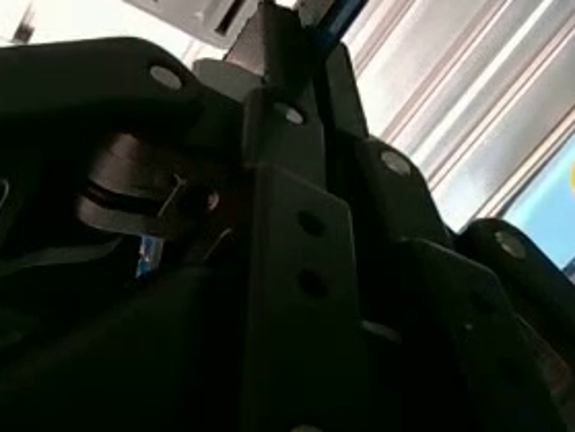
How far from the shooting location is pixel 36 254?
0.334 feet

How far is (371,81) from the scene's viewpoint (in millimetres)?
430

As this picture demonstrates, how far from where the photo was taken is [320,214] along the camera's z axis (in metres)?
0.101

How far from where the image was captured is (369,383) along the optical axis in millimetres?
82

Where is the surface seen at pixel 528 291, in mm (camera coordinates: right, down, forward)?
(34, 10, 121)

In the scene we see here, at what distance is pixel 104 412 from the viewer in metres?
0.071

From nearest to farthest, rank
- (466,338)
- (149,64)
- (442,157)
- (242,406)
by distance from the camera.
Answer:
(242,406) < (466,338) < (149,64) < (442,157)

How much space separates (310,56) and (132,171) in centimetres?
5.4

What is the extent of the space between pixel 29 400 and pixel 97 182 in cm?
4.8

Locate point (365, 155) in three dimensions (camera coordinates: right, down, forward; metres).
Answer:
(0.012, -0.010, 0.131)

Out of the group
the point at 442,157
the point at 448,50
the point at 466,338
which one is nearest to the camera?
the point at 466,338

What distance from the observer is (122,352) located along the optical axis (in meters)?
0.077

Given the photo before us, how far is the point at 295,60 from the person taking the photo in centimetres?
14.9

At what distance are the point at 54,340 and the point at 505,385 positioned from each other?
0.152 ft

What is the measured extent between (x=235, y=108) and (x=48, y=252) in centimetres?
4.0

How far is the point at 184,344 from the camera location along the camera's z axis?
0.268ft

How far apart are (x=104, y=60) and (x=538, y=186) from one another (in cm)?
36.5

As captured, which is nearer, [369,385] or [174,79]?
[369,385]

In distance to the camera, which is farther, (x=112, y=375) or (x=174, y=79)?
(x=174, y=79)

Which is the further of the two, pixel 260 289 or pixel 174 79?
pixel 174 79

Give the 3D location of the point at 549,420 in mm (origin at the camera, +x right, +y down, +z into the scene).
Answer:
(26, 21, 88)

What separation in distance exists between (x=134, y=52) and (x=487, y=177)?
1.249 ft

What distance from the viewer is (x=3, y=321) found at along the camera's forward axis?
9.4 centimetres
